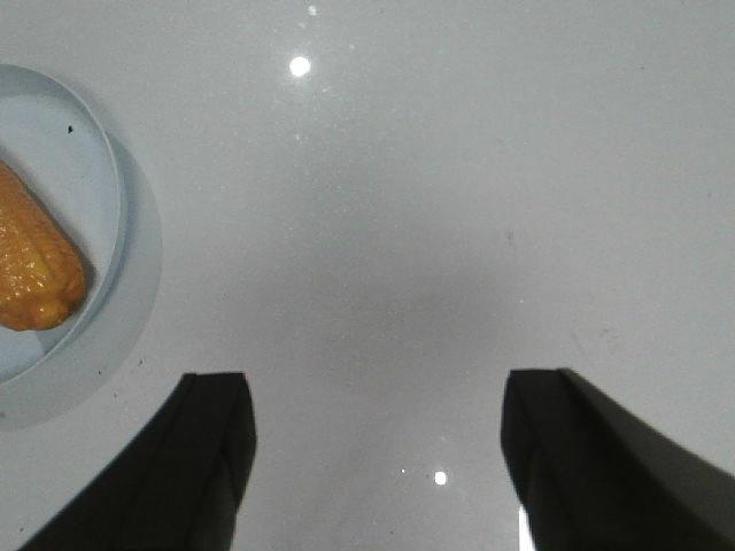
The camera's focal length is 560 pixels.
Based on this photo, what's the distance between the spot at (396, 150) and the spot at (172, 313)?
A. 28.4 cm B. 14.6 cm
B
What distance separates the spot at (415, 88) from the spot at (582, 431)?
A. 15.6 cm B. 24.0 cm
B
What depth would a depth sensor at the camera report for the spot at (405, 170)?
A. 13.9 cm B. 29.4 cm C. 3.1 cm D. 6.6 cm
B
